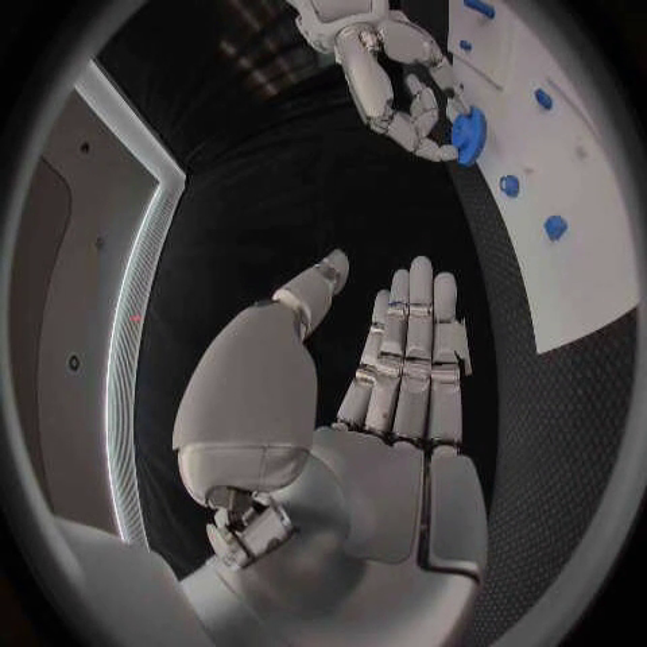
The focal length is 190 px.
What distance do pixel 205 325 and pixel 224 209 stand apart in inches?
22.44

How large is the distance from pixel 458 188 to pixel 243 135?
5.115 feet

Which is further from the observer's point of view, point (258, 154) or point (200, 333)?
point (258, 154)

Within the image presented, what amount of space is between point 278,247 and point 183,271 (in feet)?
2.170

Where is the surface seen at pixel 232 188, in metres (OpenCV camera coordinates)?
(-0.589, -0.680, 0.951)

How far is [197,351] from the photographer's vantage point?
709 millimetres

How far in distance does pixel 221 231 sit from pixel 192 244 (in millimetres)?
265

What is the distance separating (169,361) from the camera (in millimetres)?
748

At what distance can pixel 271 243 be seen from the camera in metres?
0.716

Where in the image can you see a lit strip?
[134, 283]

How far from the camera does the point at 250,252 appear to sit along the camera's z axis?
0.743 meters

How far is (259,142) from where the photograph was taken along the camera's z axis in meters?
1.032

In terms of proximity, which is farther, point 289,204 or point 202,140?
point 202,140

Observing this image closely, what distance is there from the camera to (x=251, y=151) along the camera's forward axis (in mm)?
1025

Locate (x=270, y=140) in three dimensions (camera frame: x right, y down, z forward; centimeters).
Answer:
(-38.5, -100.2, 99.4)

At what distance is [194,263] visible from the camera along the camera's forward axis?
0.852 metres

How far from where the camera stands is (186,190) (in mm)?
1182
